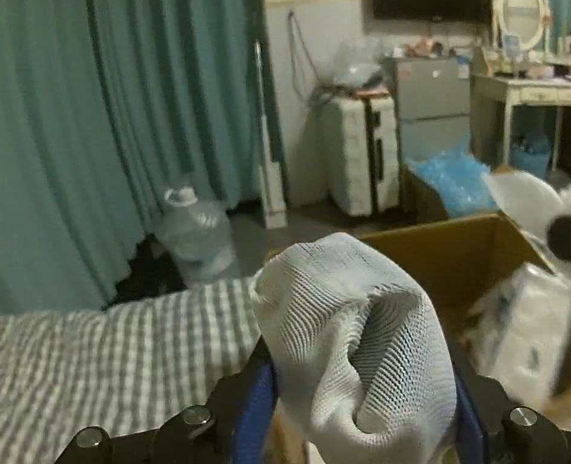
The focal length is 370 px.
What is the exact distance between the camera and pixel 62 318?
0.460 metres

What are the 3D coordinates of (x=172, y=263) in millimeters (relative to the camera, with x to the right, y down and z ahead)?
(-534, 139, 1700)

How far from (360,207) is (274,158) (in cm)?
56.9

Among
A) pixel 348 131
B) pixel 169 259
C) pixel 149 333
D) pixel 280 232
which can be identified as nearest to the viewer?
pixel 149 333

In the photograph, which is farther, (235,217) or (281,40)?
(235,217)

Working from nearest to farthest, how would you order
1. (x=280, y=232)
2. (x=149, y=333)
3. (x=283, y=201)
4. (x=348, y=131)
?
1. (x=149, y=333)
2. (x=348, y=131)
3. (x=280, y=232)
4. (x=283, y=201)

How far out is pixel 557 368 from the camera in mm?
165

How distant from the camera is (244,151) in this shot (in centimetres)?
204.1

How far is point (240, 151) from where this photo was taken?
204.2cm

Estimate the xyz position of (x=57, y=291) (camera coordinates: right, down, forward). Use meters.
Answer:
(-0.809, 0.189, 1.127)

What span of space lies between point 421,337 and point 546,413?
0.140 m

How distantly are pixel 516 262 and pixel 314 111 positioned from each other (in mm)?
1764

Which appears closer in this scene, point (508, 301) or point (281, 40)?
point (508, 301)

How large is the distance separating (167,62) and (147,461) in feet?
6.648

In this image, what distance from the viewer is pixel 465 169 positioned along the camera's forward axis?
1375mm

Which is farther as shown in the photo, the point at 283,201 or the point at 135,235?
the point at 283,201

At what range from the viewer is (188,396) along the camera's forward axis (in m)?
0.324

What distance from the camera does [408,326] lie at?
0.306 ft

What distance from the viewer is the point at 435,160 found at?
4.707 feet

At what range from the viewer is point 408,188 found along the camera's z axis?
1.678 meters

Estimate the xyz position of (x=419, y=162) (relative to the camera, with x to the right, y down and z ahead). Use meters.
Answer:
(0.621, -0.334, 1.668)

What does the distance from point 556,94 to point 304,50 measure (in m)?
1.362

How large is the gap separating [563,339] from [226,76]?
1.972 m
